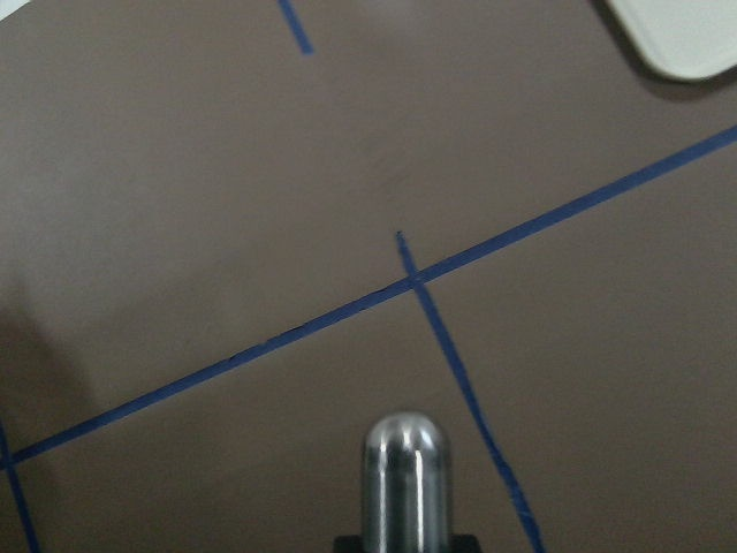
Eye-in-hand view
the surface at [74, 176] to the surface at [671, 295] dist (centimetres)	49
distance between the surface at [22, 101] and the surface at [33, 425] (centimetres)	30
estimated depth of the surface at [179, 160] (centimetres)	46
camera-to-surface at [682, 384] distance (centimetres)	36
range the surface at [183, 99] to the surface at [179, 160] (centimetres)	5
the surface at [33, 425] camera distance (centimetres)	47
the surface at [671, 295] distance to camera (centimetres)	36
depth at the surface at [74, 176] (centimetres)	48
